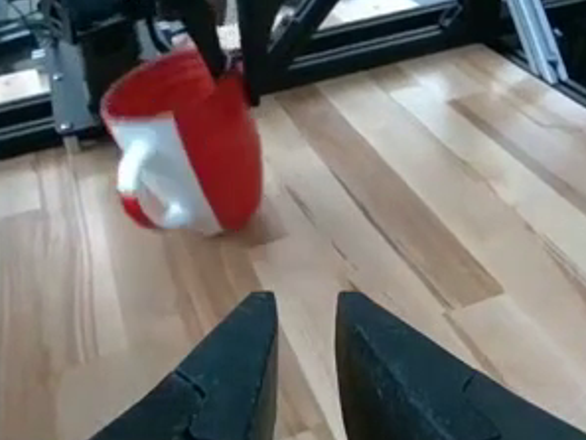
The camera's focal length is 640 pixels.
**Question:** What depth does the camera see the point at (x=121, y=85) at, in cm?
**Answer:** 41.1 centimetres.

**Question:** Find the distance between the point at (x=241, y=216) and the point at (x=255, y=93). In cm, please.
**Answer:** 8.2 centimetres.

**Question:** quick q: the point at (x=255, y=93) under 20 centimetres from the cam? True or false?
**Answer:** False.

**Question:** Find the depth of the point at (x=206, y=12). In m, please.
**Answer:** 0.354 metres.

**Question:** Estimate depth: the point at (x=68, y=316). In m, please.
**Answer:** 0.391 metres.

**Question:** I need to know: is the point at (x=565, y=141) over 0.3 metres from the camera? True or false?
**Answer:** True.

